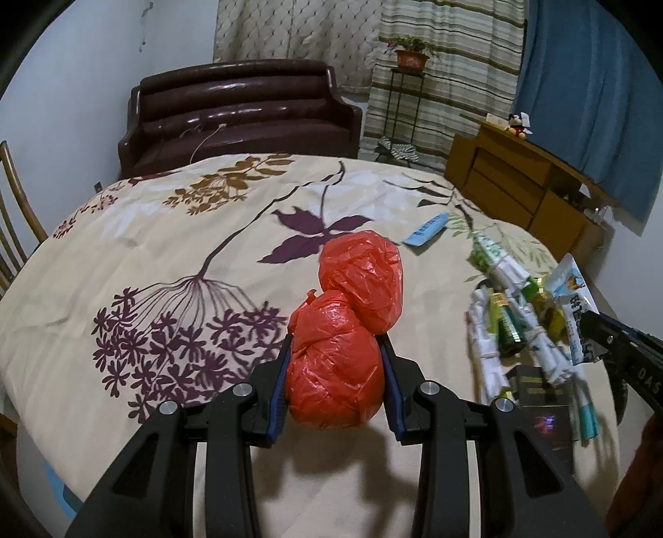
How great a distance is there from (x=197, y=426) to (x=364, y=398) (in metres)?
0.057

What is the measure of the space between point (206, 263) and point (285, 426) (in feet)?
0.494

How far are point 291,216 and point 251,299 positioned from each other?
119mm

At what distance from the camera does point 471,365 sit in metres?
0.153

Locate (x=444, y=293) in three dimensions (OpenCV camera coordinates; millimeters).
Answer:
(97, 21, 203)

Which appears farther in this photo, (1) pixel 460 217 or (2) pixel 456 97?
(2) pixel 456 97

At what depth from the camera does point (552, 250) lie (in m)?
1.052

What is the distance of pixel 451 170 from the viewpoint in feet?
6.175

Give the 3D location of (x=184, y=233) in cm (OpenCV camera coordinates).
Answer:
(-15.3, -3.8, 23.3)

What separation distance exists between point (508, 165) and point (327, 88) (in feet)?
5.749

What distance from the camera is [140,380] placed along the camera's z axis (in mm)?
120

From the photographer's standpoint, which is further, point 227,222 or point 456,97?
point 456,97

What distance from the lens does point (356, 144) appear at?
6.485 feet

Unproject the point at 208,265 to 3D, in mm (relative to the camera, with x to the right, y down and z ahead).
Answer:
(-106, -3, 201)

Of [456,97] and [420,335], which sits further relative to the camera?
[456,97]

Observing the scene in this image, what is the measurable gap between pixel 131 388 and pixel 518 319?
0.290 metres

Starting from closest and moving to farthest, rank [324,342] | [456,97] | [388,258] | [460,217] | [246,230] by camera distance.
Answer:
[324,342], [388,258], [246,230], [460,217], [456,97]

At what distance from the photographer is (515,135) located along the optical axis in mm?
1225

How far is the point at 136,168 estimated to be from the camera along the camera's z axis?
1.218 meters

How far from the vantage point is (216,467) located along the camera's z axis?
4.3 centimetres

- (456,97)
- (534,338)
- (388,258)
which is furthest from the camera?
(456,97)

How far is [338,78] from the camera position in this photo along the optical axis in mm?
2055

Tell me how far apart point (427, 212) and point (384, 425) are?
262 millimetres
